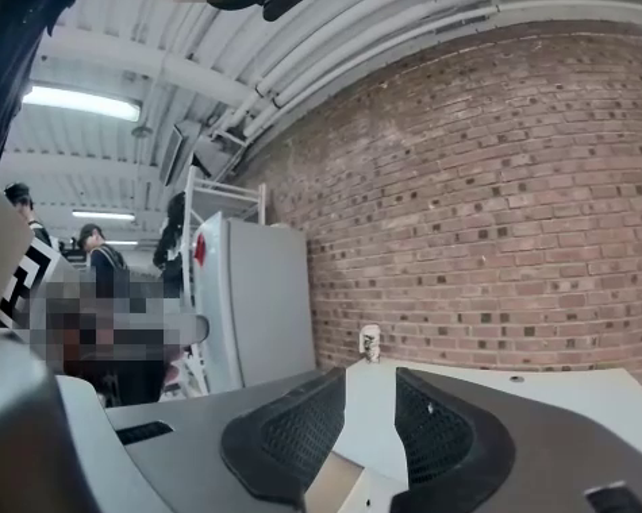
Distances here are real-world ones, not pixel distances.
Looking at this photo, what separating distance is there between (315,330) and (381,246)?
71.4cm

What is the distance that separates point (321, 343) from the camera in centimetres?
126.8

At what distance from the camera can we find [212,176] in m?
2.388

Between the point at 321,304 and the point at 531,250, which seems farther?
the point at 321,304

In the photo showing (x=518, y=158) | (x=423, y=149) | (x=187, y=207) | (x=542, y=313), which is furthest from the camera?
(x=187, y=207)

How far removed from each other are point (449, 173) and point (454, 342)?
749 mm

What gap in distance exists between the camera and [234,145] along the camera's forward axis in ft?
6.428

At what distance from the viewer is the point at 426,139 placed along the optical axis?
2.726 feet

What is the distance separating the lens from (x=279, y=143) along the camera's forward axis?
1.745m

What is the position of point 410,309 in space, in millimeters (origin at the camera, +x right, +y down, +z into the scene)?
(407, 248, 860)

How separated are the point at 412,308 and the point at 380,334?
0.230 meters

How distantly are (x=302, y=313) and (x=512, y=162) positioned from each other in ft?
4.259

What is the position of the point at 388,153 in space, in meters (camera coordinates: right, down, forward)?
(0.334, -0.551, 0.975)

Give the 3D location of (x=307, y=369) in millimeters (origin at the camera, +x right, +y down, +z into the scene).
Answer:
(-102, 677, 1147)

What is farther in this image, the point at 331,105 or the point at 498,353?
the point at 331,105

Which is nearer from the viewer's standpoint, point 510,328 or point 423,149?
point 510,328

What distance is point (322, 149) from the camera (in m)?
1.335

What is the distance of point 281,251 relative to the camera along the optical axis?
1.150 meters

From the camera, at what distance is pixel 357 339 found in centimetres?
106.5

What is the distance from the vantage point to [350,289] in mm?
1111

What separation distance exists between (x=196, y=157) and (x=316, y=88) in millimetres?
1344

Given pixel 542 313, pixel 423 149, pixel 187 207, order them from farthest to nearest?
pixel 187 207
pixel 423 149
pixel 542 313

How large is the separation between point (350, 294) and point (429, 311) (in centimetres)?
44.2
